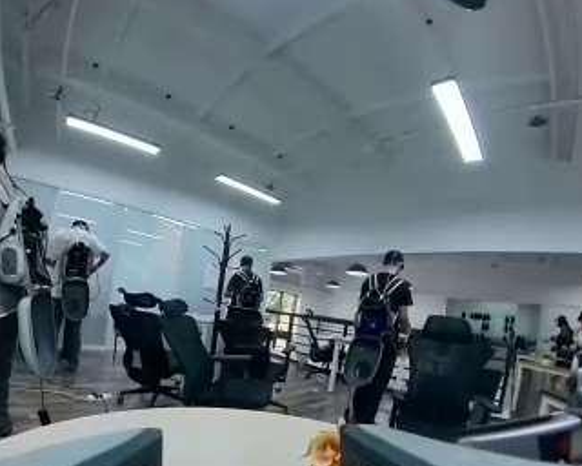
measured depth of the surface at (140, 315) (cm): 175.3
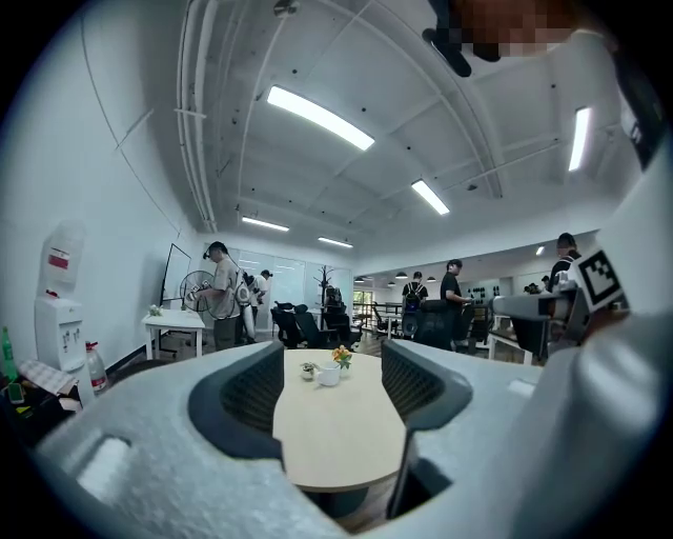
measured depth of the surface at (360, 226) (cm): 568.6
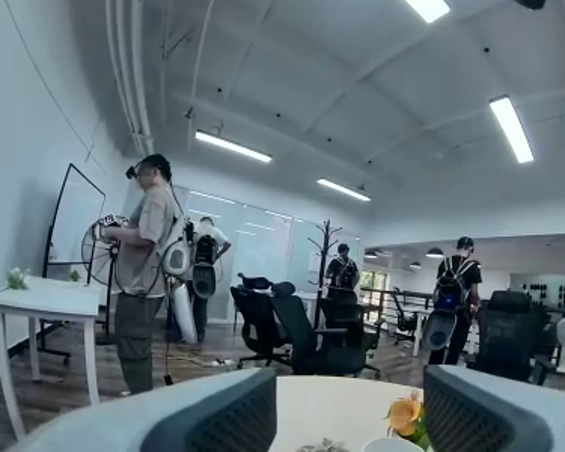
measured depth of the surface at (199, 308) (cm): 331.8
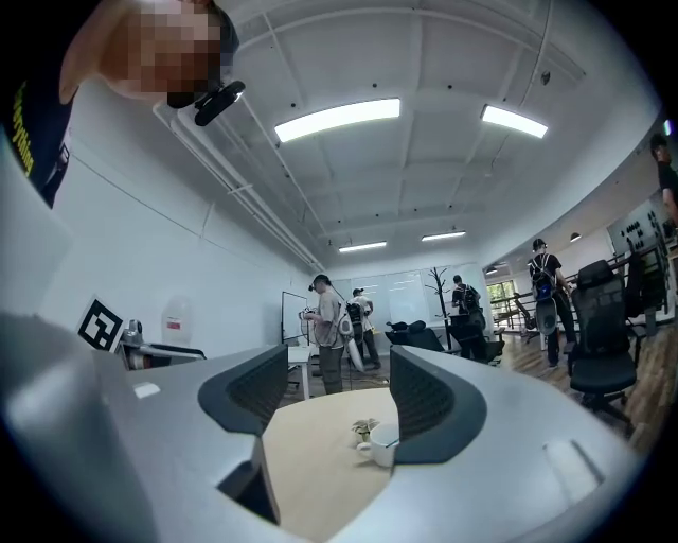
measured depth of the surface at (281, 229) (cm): 288.6
